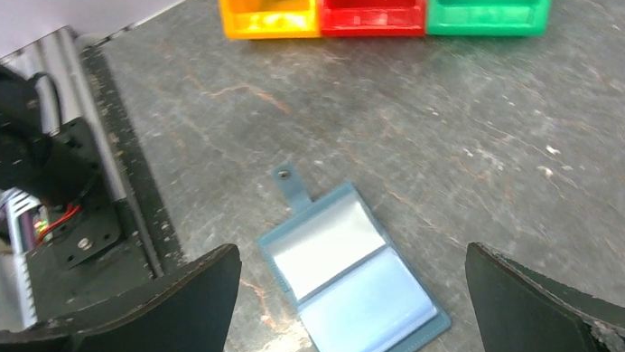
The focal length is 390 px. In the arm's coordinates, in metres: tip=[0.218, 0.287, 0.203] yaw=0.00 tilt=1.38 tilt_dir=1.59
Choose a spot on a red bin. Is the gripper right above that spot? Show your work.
Red bin: pixel (369, 12)
Spot straight below the gripper: (387, 335)
Gap right in the image ≈ -0.002 m
Gap up in the image ≈ 0.334 m
Image right, in the arm's axes = (cos(yaw), sin(yaw)) = (cos(0.00), sin(0.00)) = (1.000, 0.000)
Image up, in the arm's axes = (-sin(yaw), cos(yaw)) = (0.000, 1.000)
Move = gap right × image right + gap up × image up = -0.002 × (1.000, 0.000) + 0.334 × (0.000, 1.000) = (-0.002, 0.334) m
Goal = tip + move = (0.218, 0.287) + (-0.002, 0.334) = (0.216, 0.621) m
Distance to move = √((-0.002)² + 0.334²) = 0.334 m
Lined up (within 0.02 m)? 0.334 ≥ 0.02, so no
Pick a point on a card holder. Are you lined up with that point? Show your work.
Card holder: pixel (372, 317)
Spot straight below the gripper: (387, 335)
Gap right in the image ≈ -0.012 m
Gap up in the image ≈ 0.014 m
Image right, in the arm's axes = (cos(yaw), sin(yaw)) = (cos(0.00), sin(0.00)) = (1.000, 0.000)
Image up, in the arm's axes = (-sin(yaw), cos(yaw)) = (0.000, 1.000)
Move = gap right × image right + gap up × image up = -0.012 × (1.000, 0.000) + 0.014 × (0.000, 1.000) = (-0.012, 0.014) m
Goal = tip + move = (0.218, 0.287) + (-0.012, 0.014) = (0.206, 0.301) m
Distance to move = √((-0.012)² + 0.014²) = 0.018 m
Lined up (within 0.02 m)? 0.018 < 0.02, so yes
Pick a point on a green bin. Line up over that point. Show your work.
Green bin: pixel (468, 10)
Spot straight below the gripper: (387, 335)
Gap right in the image ≈ 0.100 m
Gap up in the image ≈ 0.314 m
Image right, in the arm's axes = (cos(yaw), sin(yaw)) = (cos(0.00), sin(0.00)) = (1.000, 0.000)
Image up, in the arm's axes = (-sin(yaw), cos(yaw)) = (0.000, 1.000)
Move = gap right × image right + gap up × image up = 0.100 × (1.000, 0.000) + 0.314 × (0.000, 1.000) = (0.100, 0.314) m
Goal = tip + move = (0.218, 0.287) + (0.100, 0.314) = (0.318, 0.601) m
Distance to move = √(0.100² + 0.314²) = 0.330 m
Already lined up (within 0.02 m)? 0.330 ≥ 0.02, so no
